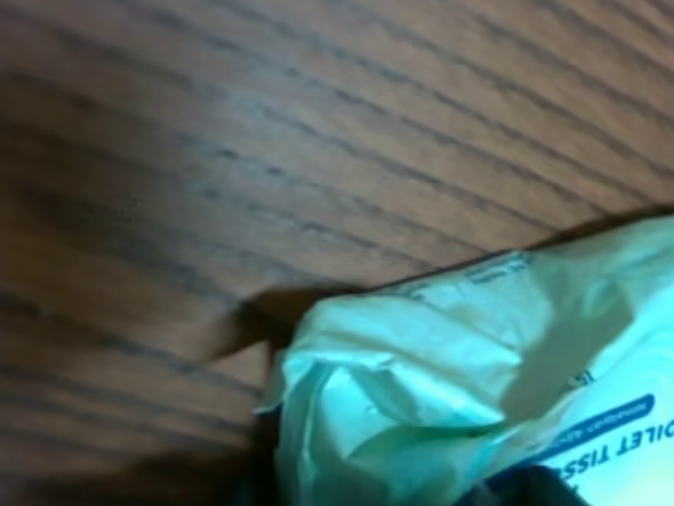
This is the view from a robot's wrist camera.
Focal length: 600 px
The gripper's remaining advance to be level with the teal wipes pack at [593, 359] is 12 millimeters.
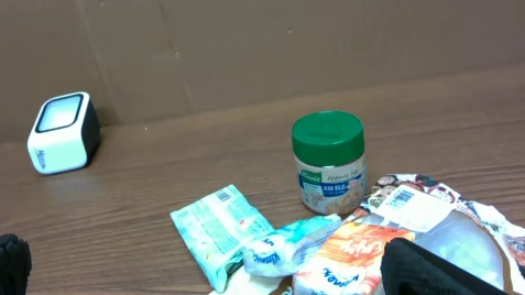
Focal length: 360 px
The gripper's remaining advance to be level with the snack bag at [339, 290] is 76 millimeters.
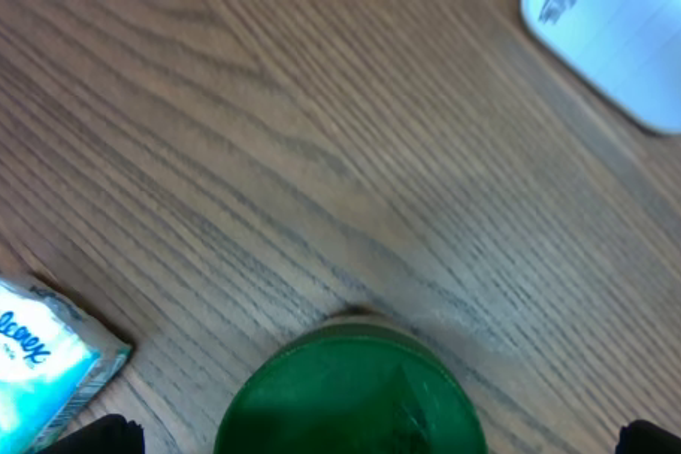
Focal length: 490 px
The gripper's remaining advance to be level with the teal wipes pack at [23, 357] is 64 millimeters.
